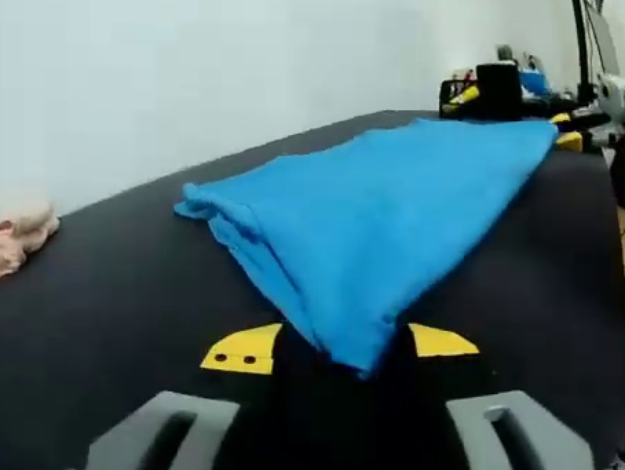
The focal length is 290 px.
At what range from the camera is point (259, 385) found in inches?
2.95

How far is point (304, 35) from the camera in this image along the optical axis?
2.132ft

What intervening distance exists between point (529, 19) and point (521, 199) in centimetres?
244.8

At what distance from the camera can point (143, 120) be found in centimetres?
49.7

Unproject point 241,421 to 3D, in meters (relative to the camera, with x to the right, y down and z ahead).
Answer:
(-0.018, 0.045, 0.058)

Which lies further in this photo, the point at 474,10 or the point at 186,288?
the point at 474,10

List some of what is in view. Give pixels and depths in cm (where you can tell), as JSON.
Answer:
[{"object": "black table", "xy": [98, 268], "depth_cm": 22.5}, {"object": "blue cloth", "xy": [372, 212]}]

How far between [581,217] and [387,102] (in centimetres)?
89.2

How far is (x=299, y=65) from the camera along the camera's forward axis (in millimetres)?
676

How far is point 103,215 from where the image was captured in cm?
37.8

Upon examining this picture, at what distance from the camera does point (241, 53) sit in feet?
1.879

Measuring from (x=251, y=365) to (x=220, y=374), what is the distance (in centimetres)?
1.0

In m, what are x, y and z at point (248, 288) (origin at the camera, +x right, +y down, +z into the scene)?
(-0.038, 0.032, 0.169)

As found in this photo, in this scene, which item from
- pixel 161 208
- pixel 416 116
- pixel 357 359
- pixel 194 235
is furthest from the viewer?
pixel 416 116

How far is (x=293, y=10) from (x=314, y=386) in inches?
32.24

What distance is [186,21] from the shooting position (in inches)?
18.28

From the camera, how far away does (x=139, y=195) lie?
1.510 ft

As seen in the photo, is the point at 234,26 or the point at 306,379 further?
the point at 234,26
